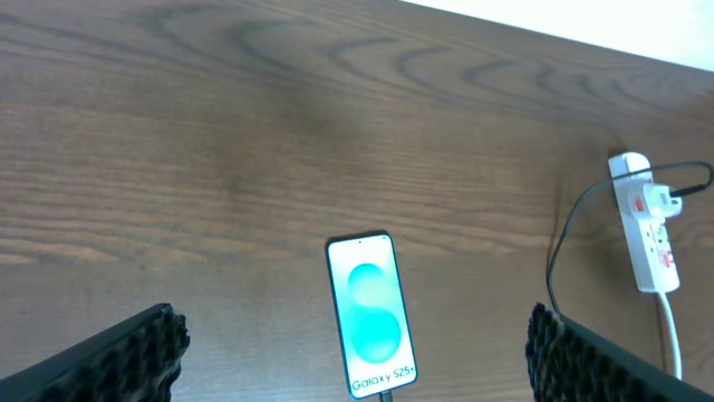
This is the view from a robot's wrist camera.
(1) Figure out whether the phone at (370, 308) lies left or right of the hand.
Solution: right
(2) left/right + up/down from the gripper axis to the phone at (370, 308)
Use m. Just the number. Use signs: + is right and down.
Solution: [0.012, 0.194]
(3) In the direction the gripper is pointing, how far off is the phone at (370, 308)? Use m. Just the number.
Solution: 0.219
